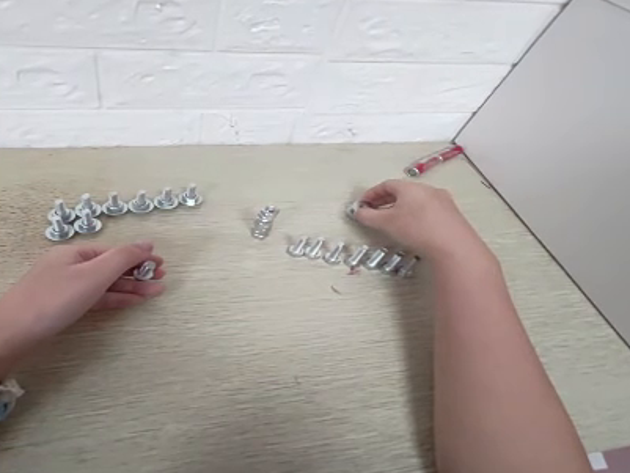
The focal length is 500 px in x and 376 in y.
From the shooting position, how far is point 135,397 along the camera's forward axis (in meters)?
0.31

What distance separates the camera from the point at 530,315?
0.46 meters

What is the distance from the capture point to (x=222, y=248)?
414 mm

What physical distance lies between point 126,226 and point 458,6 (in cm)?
38.4

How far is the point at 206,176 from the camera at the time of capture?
476mm

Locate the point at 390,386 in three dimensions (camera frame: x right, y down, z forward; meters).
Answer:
(0.049, 0.134, 0.369)

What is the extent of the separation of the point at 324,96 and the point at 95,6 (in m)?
0.24

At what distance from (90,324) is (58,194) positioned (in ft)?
0.55

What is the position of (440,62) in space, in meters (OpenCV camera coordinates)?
(0.121, -0.228, 0.504)

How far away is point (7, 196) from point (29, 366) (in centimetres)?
20.1

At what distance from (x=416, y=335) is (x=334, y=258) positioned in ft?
0.33

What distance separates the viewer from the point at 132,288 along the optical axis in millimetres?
338

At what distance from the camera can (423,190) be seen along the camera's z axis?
1.372 ft

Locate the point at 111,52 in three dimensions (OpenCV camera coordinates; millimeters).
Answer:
(-168, -200, 376)

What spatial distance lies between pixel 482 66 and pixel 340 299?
1.157 ft

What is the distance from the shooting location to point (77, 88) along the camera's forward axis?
400 mm

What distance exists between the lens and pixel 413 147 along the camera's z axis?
24.71 inches

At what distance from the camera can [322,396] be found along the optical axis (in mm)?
348
